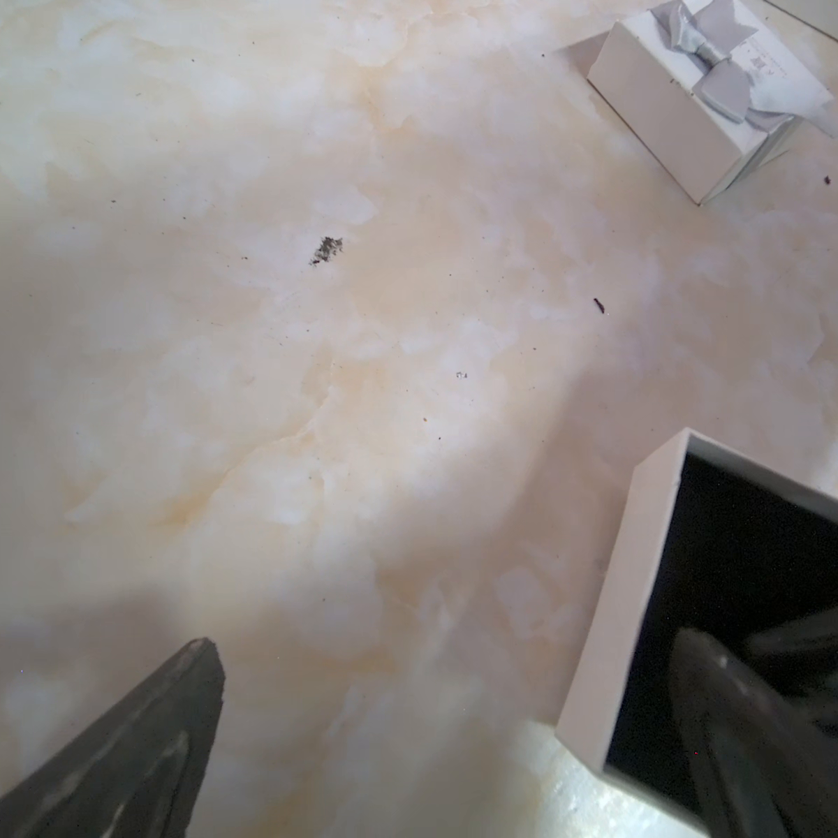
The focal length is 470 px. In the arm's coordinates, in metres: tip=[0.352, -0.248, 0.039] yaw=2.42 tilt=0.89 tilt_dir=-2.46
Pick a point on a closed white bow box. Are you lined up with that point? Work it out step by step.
Closed white bow box: pixel (702, 93)
Where the gripper would land if lowered vertically: (420, 654)
Gap right in the picture ~ 0.105 m
Gap up in the picture ~ 0.185 m
Picture right, in the arm's axes = (cos(yaw), sin(yaw)) = (cos(2.42), sin(2.42)) = (-0.751, 0.661)
Picture up, in the arm's axes = (-sin(yaw), cos(yaw)) = (-0.661, -0.751)
Move = gap right * picture right + gap up * picture up = 0.105 * (-0.751, 0.661) + 0.185 * (-0.661, -0.751) = (-0.201, -0.070) m
Goal = tip + move = (0.352, -0.248) + (-0.201, -0.070) = (0.151, -0.318) m
Distance to move = sqrt((-0.201)**2 + (-0.070)**2) = 0.213 m
Lined up (within 0.02 m)? 0.213 >= 0.02, so no
